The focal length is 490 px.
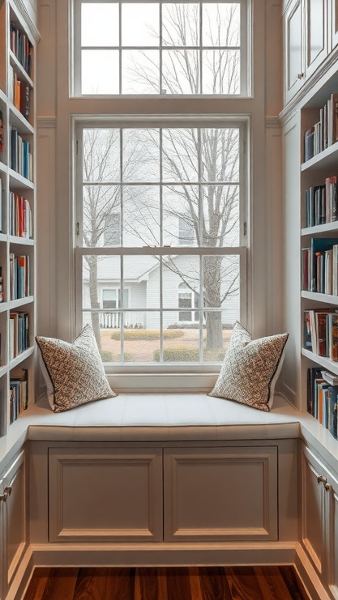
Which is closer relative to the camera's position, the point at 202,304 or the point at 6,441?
the point at 6,441

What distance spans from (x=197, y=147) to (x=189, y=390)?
1.46 m

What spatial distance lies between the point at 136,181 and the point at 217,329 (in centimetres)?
102

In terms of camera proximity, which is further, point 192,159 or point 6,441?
point 192,159

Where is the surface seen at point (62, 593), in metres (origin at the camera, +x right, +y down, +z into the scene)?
(-0.47, 1.27, 2.18)

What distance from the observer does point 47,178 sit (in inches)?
110

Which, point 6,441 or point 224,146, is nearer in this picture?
point 6,441

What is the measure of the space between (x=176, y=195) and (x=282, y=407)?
1358mm

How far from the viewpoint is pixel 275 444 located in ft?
7.78

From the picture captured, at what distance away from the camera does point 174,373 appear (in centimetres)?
293

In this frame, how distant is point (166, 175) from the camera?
2913 mm

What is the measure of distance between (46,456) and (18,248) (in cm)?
112

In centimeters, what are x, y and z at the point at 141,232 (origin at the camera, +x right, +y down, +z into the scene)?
(-17, -41, 292)

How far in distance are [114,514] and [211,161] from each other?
2007mm

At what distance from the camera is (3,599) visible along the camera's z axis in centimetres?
193

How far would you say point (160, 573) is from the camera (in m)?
2.33

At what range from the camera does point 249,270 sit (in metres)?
2.91

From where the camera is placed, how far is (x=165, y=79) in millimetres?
2869

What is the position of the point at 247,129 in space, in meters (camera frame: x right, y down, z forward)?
(0.47, -1.02, 2.86)

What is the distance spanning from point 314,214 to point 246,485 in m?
1.34

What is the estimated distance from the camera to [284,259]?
2.83 meters
